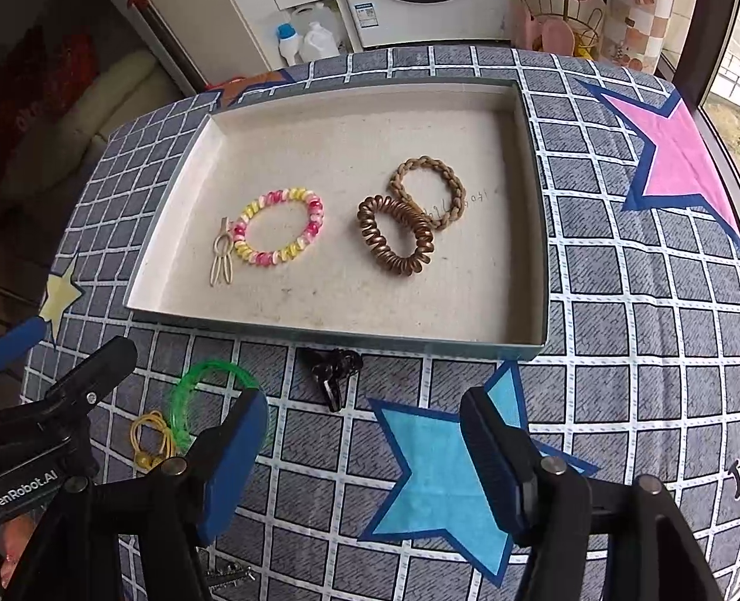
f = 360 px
- the surface at (121,430) z distance from camera: 234 mm
- distance from camera to the surface at (606,439): 162 mm
- the surface at (561,132) camera range: 239 mm
- distance from camera to the surface at (213,65): 914 mm
